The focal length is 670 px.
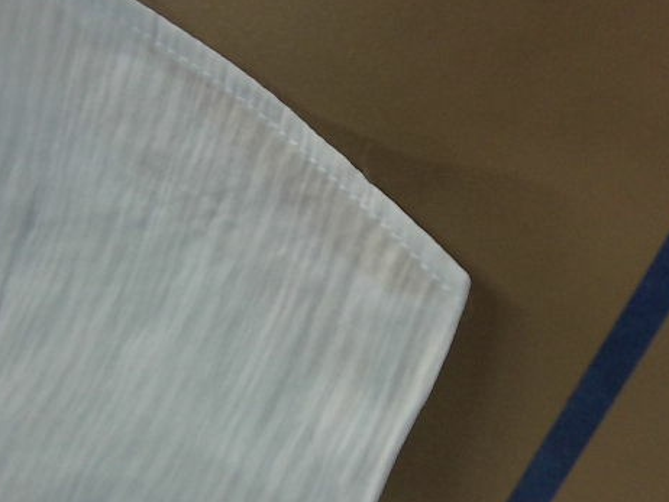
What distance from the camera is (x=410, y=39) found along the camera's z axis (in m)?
0.168

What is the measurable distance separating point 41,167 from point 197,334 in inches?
2.60

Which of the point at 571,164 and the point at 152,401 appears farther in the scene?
the point at 152,401

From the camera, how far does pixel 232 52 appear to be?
6.83 inches

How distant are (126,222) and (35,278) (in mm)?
34

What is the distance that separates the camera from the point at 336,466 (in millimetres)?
184

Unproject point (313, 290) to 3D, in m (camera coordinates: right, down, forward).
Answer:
(-0.006, 0.011, 0.182)

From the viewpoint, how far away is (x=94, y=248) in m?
0.190

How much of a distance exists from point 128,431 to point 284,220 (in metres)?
0.078

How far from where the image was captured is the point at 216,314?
7.39 inches

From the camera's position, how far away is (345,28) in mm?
169

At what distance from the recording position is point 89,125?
0.182 m

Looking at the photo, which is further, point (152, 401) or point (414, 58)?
point (152, 401)

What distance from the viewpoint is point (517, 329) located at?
17.9 centimetres

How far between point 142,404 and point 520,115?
131mm

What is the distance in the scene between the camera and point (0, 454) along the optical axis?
19.7cm

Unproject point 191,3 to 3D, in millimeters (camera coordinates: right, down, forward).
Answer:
(-37, -65, 172)

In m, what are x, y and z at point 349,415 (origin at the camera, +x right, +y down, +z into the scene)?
(0.004, 0.045, 0.184)

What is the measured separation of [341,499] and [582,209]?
3.90 inches

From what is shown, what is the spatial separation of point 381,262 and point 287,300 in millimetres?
28
